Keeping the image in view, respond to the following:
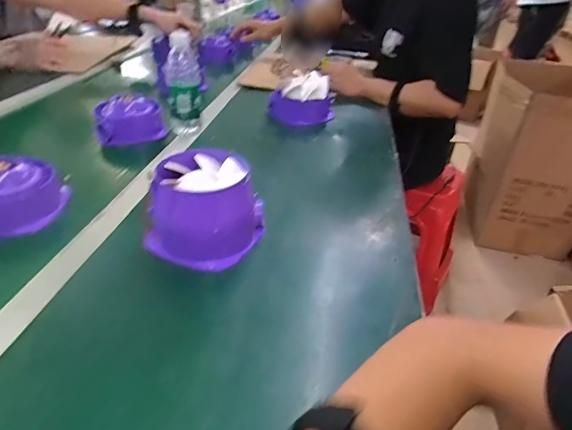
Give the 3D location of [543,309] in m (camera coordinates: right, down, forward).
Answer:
(0.589, 0.217, 0.922)

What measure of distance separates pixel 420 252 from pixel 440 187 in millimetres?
254

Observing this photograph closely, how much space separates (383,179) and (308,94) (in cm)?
35.2

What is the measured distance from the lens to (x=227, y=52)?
1285mm

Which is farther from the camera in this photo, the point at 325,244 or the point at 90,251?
the point at 325,244

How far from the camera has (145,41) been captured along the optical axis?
4.305ft

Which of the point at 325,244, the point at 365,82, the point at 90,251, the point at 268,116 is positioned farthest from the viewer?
the point at 365,82

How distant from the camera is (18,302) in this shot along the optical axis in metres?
0.408

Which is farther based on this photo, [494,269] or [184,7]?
[184,7]

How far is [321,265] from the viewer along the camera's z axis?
0.483 metres

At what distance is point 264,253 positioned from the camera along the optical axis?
0.513 metres

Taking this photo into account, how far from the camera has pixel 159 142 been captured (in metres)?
0.814

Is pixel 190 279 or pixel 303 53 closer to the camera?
pixel 190 279

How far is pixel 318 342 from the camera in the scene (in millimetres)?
411

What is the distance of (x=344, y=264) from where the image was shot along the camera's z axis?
0.485 m

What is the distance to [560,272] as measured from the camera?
1443 mm

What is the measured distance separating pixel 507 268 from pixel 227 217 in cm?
140.1

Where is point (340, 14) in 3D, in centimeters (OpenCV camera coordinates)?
(20.0, -73.0, 147.1)

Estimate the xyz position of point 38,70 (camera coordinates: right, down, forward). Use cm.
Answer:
(-65.5, -38.2, 106.7)

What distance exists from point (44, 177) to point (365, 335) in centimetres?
48.0

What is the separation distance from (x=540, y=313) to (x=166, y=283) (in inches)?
34.14

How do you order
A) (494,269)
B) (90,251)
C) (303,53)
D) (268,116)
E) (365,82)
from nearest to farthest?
1. (90,251)
2. (268,116)
3. (365,82)
4. (303,53)
5. (494,269)

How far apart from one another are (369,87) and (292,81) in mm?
227
